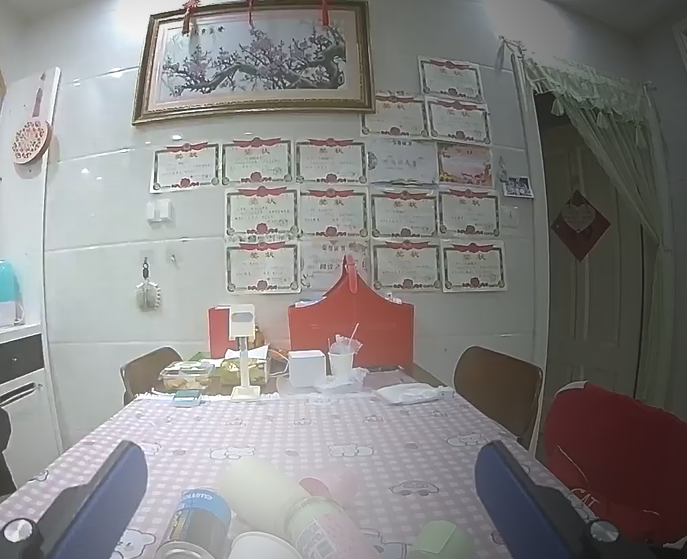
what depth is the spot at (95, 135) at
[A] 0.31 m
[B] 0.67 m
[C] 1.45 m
C
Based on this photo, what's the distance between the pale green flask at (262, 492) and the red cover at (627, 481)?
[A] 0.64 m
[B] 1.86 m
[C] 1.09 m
A
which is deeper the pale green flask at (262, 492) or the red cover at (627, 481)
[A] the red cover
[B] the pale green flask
A
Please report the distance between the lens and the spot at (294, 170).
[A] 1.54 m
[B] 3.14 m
A
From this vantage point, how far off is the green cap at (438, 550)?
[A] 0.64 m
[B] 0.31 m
B
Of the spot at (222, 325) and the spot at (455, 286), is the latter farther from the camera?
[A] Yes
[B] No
A
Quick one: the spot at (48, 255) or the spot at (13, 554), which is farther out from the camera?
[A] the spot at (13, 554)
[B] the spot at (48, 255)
B
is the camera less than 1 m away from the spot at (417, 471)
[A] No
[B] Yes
B
